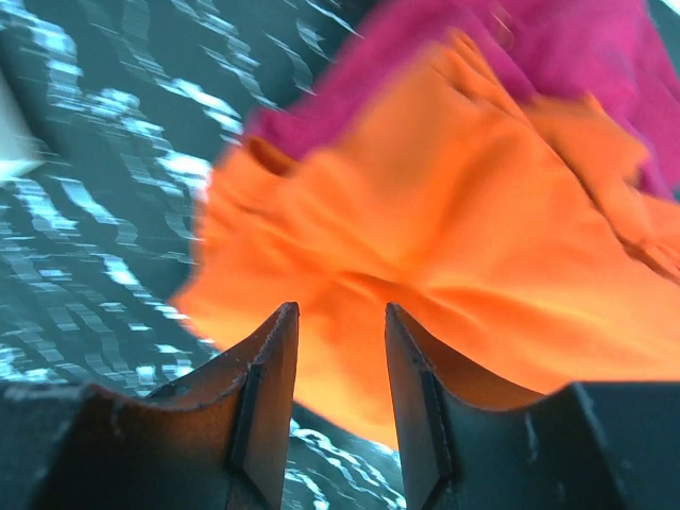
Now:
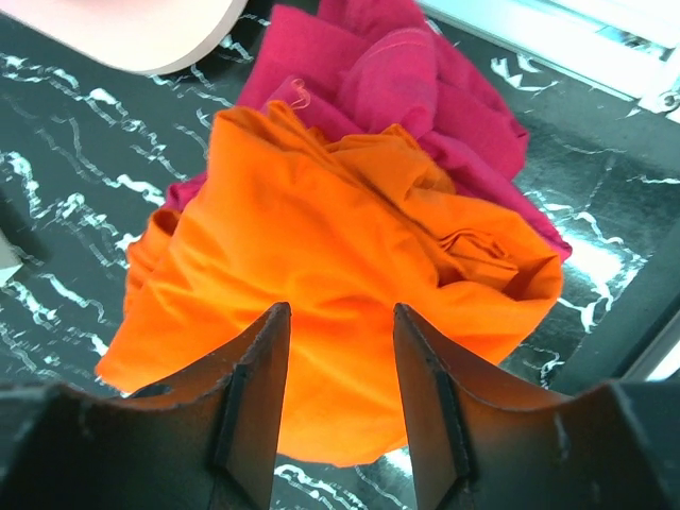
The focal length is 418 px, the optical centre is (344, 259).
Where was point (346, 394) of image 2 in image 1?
hidden
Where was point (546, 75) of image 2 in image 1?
out of view
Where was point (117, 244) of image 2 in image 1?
[157, 160]
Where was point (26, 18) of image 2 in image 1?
out of view
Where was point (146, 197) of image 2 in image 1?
[207, 111]
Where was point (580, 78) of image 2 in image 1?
out of view
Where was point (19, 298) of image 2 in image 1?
[18, 195]
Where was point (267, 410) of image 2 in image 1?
on the gripper
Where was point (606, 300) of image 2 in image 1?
out of view
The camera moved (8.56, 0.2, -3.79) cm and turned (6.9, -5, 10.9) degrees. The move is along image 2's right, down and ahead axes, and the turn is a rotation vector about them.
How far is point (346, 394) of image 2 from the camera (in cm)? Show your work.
Same point in image 1: hidden, so can't triangulate
Estimated depth ≈ 22.4 cm
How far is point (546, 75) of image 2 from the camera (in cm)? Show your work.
Same point in image 1: out of view, so can't triangulate
Estimated depth ≈ 25.0 cm
